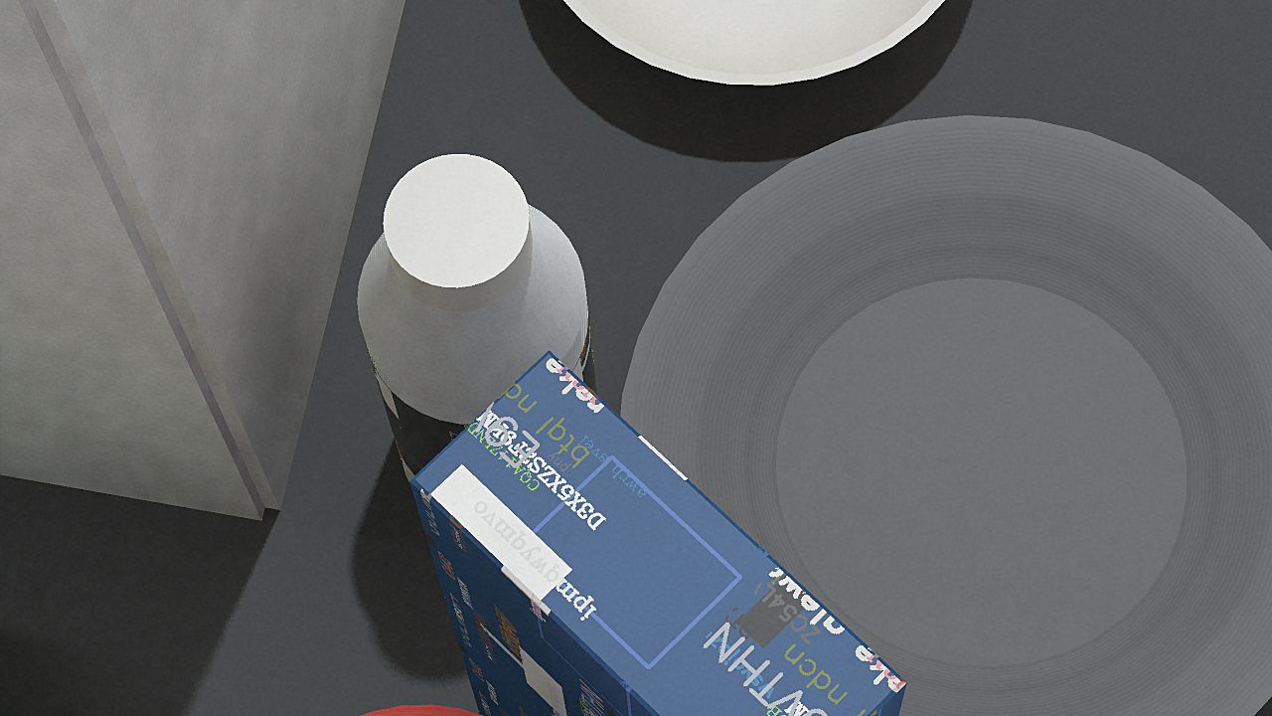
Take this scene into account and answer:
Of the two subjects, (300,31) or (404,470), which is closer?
(300,31)

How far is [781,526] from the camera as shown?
0.698m

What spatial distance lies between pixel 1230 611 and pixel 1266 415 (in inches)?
2.00

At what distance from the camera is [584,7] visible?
2.375 ft

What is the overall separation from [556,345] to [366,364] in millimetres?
115

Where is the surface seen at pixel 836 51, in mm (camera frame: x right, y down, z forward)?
(51, -78, 731)

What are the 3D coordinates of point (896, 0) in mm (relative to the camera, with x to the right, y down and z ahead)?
(67, -92, 739)

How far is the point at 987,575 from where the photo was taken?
69.3 cm

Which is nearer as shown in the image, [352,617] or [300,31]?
[300,31]

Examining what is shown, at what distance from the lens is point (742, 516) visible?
0.695 m

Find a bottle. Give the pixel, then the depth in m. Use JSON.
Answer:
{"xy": [465, 300], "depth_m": 0.590}

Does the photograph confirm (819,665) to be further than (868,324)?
No

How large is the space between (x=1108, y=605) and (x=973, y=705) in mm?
43

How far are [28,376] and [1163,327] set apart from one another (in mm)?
276

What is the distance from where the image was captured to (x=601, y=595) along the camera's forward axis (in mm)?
519

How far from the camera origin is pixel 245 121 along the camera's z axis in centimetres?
60.5

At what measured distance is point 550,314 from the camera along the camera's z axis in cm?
61.2

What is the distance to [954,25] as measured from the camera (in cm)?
75.1
